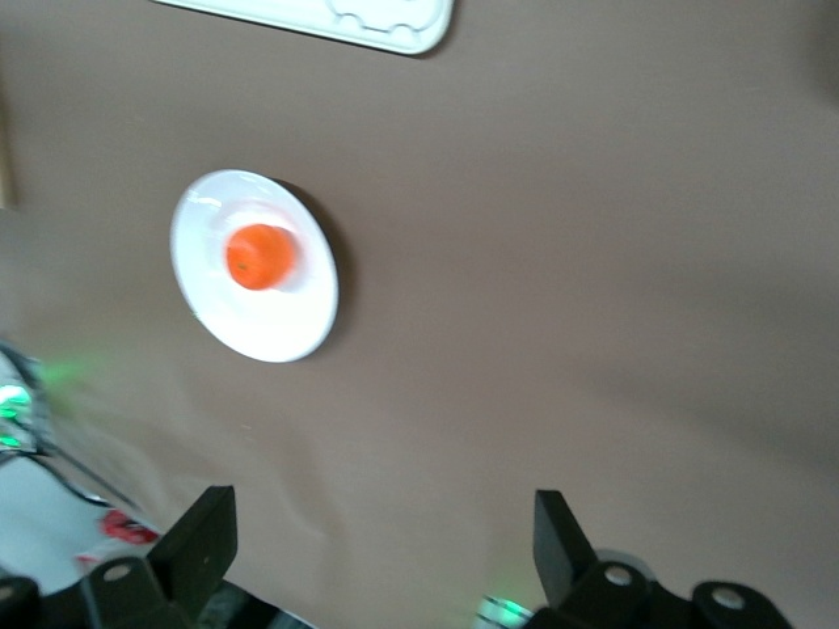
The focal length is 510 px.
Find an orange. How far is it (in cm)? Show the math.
Location: (257, 256)
Edge pixels: (224, 256), (299, 256)
Size in pixels = 299 - 224 = 75 px
True size ≈ 8.0 cm
Distance from the camera = focal length * true size / size in pixels = 510 * 8.0 / 75 = 54.4 cm
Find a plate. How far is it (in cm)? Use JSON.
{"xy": [282, 328], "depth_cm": 61.2}
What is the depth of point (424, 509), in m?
0.650
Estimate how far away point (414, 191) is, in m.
0.510
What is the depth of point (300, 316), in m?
0.599
